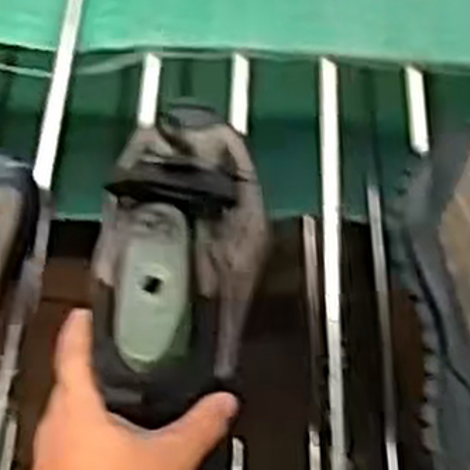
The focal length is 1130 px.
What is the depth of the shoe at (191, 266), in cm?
67.3
